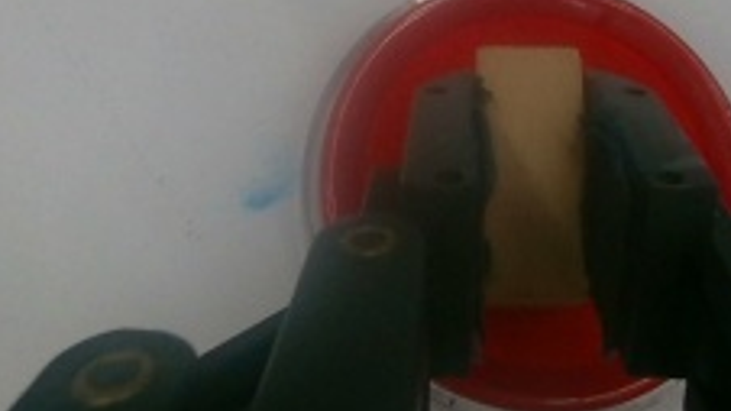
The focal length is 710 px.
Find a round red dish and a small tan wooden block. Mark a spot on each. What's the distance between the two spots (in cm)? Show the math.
Round red dish: at (545, 373), depth ≈ 11.1 cm
Small tan wooden block: at (532, 76), depth ≈ 10.1 cm
Gap across the image ≈ 4.7 cm
Depth gap = 11.1 - 10.1 = 1.0 cm
Total distance = sqrt(gap across the image^2 + depth gap^2) = sqrt(4.7^2 + 1.0^2) = 4.8 cm
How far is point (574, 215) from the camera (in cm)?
9.6
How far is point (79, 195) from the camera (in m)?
0.121
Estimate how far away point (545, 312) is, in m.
0.097
